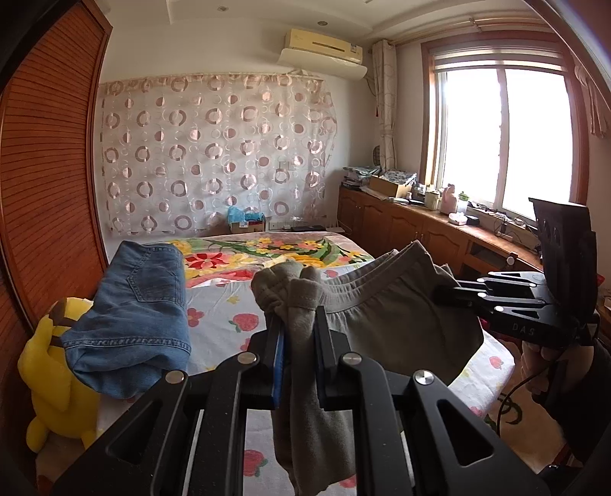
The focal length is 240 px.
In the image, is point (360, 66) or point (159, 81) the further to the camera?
point (360, 66)

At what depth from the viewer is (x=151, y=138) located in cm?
140.8

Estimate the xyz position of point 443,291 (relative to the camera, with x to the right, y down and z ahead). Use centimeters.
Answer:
(12.3, 2.9, 17.5)

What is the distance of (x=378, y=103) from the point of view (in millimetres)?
1812

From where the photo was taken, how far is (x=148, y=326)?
9.42 inches

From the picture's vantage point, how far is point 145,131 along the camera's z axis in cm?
136.2

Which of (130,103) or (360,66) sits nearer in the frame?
(130,103)

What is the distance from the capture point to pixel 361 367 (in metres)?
0.07

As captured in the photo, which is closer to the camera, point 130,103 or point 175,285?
point 175,285

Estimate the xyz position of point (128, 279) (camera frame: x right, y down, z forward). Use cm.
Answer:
(-28.1, 3.7, 31.4)

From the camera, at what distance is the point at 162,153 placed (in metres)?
1.51

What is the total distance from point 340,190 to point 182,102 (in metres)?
1.65

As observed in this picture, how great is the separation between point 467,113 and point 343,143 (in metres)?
1.22

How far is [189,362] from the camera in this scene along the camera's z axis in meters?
0.29

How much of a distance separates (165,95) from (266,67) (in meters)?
0.86

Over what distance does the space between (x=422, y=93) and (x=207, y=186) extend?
204.9 cm

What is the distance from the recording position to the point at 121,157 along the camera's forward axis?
136.0 centimetres
